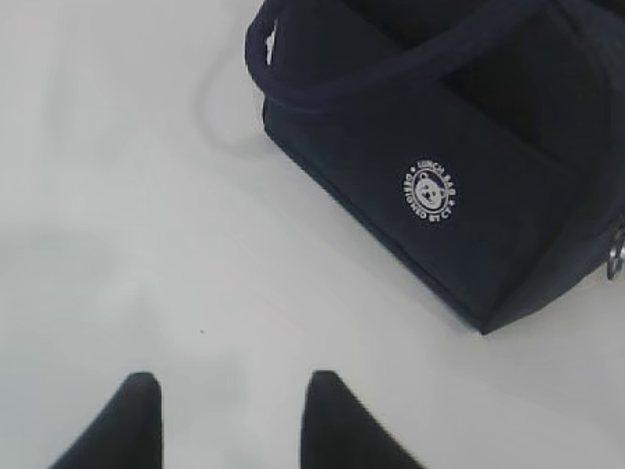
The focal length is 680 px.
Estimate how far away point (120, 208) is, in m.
0.467
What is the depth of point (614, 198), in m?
0.313
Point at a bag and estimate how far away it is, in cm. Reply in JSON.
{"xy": [461, 81], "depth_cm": 32.1}
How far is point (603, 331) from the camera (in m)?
0.398
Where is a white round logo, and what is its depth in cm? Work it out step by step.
Position in the image: (430, 192)
Edge pixels: (412, 168), (449, 216)
Span in the image = √((449 - 412)² + (216 - 168)²) = 61 px
True span ≈ 3.3 cm
Distance from the camera = focal length · true span / span in the image = 680 · 3.3 / 61 = 36.8 cm
